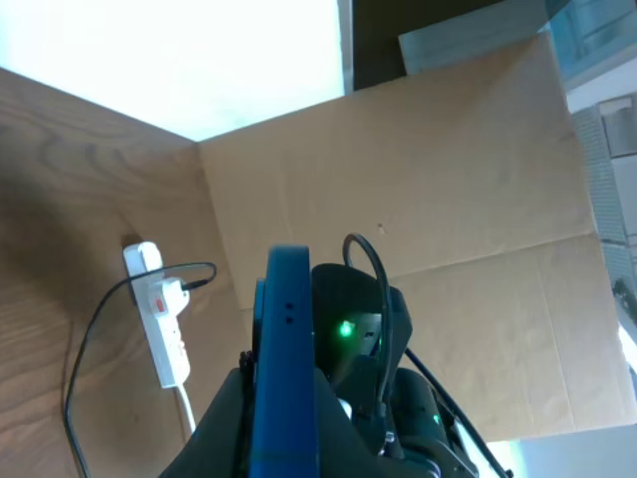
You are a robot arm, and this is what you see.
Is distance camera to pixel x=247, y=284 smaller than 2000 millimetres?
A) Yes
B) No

A

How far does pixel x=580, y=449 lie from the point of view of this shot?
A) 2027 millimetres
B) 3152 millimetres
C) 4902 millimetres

B

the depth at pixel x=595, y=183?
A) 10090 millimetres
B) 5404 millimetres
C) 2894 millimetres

C

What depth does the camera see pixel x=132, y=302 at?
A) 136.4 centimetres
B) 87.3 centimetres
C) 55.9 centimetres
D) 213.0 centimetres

C

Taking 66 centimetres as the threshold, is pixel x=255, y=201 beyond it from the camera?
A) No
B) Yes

B

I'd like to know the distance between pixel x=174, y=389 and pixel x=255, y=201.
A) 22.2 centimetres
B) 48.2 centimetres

B

